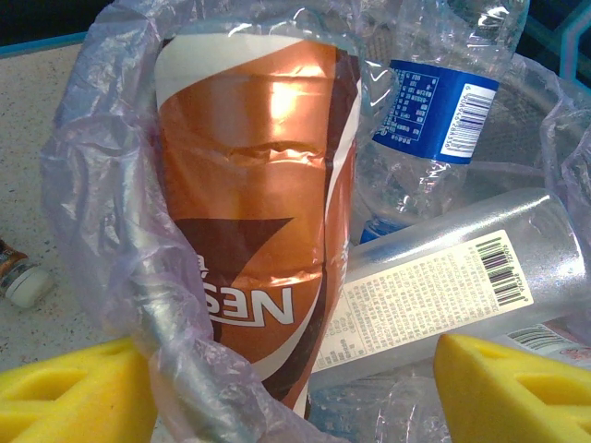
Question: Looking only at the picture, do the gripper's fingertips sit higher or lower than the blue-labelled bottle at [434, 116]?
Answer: lower

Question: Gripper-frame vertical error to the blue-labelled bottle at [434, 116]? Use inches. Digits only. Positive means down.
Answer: -1.6

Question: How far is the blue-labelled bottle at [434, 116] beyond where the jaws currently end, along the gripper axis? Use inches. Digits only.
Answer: 4.2

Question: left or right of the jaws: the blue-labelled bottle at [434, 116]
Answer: right

